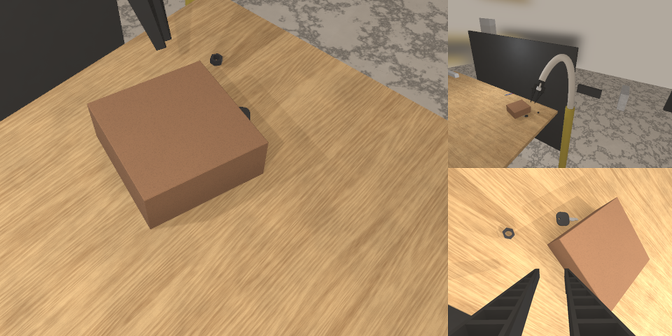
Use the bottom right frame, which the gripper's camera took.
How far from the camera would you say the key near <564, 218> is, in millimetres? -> roughly 228 millimetres
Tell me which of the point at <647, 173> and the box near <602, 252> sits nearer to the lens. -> the box near <602, 252>
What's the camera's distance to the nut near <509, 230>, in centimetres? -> roughly 18.2 centimetres
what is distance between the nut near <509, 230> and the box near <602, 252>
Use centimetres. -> roughly 15.8 centimetres
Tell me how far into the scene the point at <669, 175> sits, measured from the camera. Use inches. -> roughly 16.8 inches
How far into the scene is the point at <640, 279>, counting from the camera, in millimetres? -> roughly 311 millimetres
